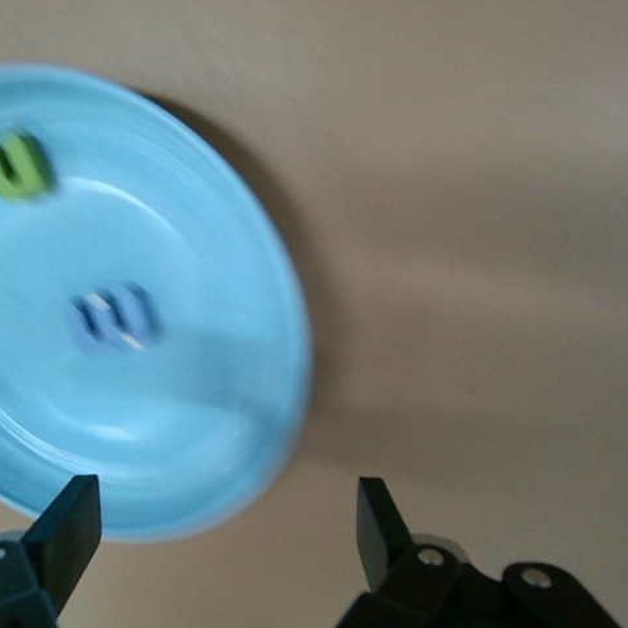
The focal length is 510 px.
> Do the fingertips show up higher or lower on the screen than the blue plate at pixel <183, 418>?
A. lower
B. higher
A
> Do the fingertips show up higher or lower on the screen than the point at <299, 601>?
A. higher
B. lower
A
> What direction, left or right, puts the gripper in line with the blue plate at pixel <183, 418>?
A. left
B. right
A
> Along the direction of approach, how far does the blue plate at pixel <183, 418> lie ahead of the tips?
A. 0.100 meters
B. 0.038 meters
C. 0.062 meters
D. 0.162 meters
C
